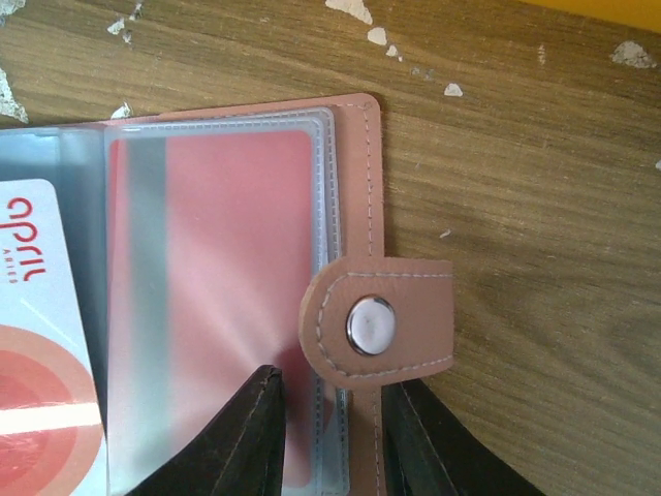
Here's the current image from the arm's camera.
Between the metal snap near (x=370, y=324) and the spot at (x=603, y=207), the object deeper in the scene is the spot at (x=603, y=207).
Seen from the camera, the spot at (x=79, y=455) lies at a depth of 100 millimetres.
From the viewpoint of this photo, the spot at (x=357, y=187) is 97 millimetres away.
The z-distance from the camera to the spot at (x=458, y=428) is 63 millimetres.
The spot at (x=139, y=361) is at a depth of 101 millimetres.
